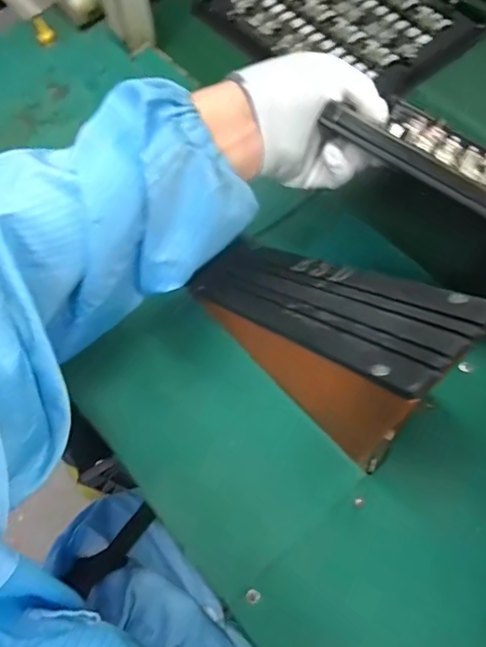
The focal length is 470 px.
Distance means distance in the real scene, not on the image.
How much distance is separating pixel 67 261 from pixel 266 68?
173mm

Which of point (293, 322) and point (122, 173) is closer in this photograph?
point (122, 173)

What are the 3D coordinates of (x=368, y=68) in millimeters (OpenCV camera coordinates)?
(158, -320, 614)

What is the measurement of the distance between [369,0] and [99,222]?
23.67 inches

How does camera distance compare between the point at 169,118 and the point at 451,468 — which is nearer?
the point at 169,118

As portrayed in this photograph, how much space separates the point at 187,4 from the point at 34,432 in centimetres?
64.5

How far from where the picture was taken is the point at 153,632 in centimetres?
41.5

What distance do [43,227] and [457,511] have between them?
433 mm

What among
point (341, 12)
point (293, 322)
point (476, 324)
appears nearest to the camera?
point (476, 324)

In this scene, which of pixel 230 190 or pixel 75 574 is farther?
pixel 75 574

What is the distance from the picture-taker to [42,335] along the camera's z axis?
292 mm

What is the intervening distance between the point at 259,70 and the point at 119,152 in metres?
0.10

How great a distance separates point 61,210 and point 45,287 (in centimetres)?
5.4

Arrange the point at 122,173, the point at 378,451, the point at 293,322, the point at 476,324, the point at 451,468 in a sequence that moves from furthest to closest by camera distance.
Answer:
the point at 451,468 > the point at 378,451 > the point at 293,322 > the point at 122,173 > the point at 476,324

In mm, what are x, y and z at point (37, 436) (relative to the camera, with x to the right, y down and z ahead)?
(-130, 73, 298)

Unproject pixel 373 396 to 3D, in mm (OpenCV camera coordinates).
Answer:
(113, 64, 404)

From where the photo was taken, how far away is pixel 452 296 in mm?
281

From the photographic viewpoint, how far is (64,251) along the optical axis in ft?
0.97

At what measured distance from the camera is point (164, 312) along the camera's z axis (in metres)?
0.44

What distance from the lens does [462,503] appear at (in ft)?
1.46

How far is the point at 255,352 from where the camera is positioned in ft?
1.49

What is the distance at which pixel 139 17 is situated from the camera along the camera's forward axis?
1.957 feet

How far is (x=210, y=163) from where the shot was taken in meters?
0.29
